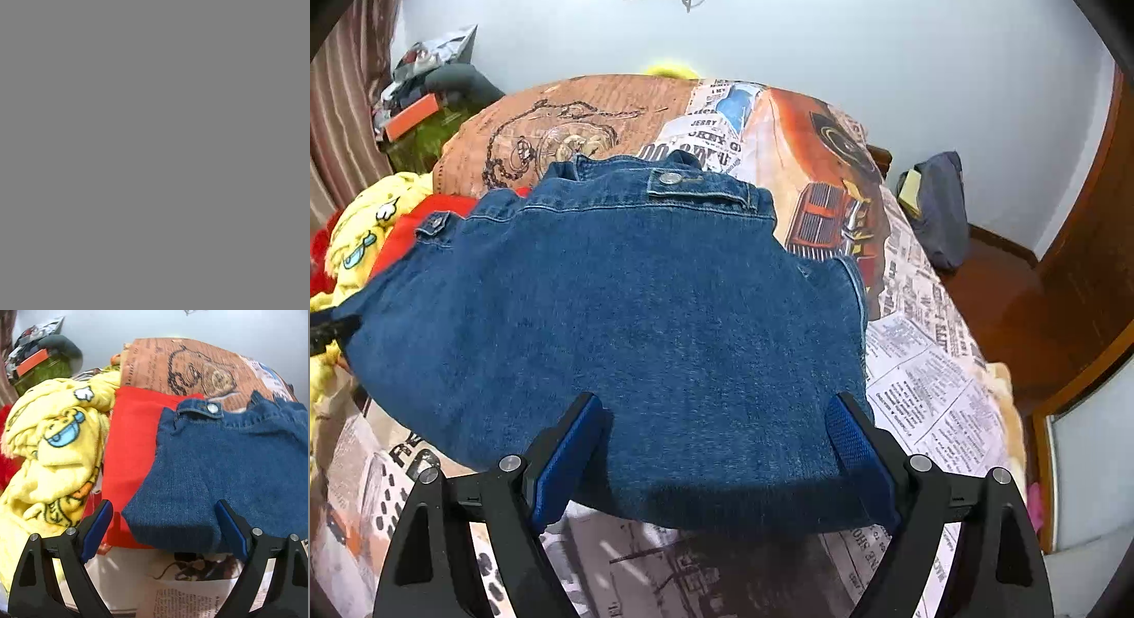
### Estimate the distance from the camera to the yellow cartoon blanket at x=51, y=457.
160 mm

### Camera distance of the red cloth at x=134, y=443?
180 mm

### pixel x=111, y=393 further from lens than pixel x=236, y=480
yes

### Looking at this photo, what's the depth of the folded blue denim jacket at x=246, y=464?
136 mm

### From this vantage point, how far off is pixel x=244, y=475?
126 mm

